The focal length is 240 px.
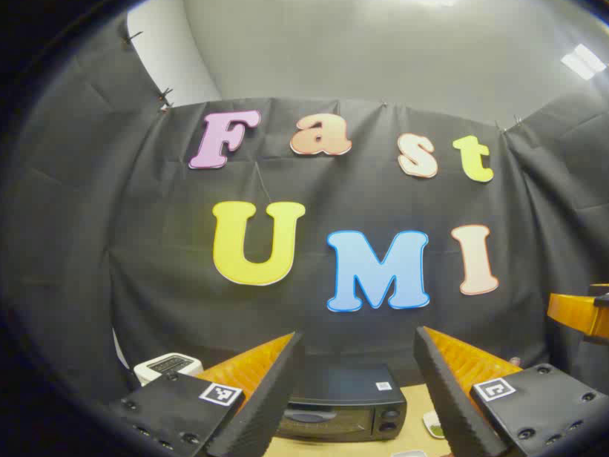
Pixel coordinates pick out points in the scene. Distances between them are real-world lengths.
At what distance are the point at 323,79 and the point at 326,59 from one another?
0.803 ft

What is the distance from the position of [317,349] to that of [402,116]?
3.836 feet

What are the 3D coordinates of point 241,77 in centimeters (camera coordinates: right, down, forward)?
(-73.2, -167.9, 187.1)

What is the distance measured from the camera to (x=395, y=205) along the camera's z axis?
815mm

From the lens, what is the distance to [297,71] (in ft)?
5.833

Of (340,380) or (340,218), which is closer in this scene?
(340,380)

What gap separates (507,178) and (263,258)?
1.151 meters

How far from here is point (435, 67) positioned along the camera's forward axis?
138.7 cm

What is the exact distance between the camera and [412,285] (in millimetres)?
727

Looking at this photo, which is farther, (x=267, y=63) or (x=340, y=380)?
(x=267, y=63)

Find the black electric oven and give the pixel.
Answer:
(343, 408)

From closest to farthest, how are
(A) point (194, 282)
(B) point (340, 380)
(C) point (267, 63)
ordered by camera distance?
(B) point (340, 380) → (A) point (194, 282) → (C) point (267, 63)

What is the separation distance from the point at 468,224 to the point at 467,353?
2.922ft

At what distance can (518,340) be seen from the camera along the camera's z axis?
0.569m

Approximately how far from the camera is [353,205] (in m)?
0.827

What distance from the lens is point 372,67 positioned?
5.245 ft

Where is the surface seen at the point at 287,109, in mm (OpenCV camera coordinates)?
(-105, -617, 971)

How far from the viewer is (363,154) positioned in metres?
0.879
